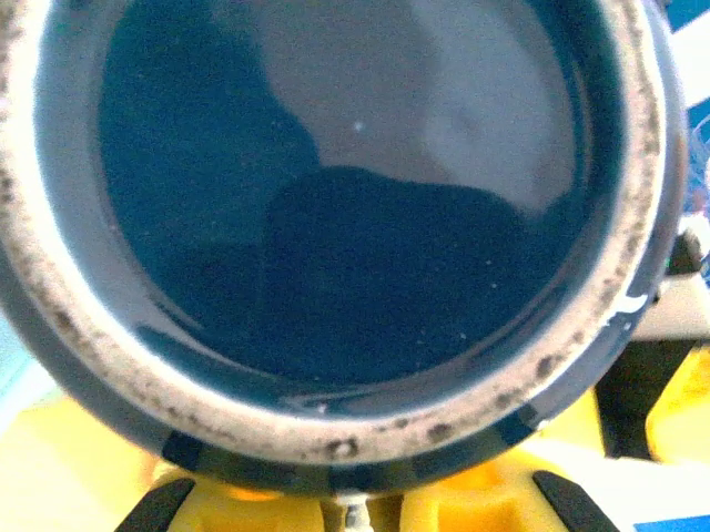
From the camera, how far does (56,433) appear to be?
0.964 ft

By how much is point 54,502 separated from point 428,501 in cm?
32.2

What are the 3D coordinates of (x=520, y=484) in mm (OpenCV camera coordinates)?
(23, 30, 60)

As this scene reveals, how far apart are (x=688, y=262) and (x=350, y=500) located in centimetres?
25.1

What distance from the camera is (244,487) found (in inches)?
2.21

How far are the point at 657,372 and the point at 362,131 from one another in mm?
215

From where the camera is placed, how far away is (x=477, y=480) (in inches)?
2.39

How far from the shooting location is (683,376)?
18.8cm

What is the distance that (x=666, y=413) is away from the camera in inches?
6.88

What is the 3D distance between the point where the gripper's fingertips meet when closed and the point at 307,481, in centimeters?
3.9

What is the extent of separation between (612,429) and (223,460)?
0.809 feet

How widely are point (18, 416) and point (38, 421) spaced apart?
12mm

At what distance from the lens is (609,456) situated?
232mm

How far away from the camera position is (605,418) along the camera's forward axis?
0.236 metres

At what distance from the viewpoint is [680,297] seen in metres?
0.236

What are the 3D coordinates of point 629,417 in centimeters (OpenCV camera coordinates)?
(14.4, 8.0, 22.7)

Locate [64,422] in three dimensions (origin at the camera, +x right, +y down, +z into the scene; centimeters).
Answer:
(-20.2, 11.0, 30.0)

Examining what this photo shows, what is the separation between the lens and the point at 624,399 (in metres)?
0.227
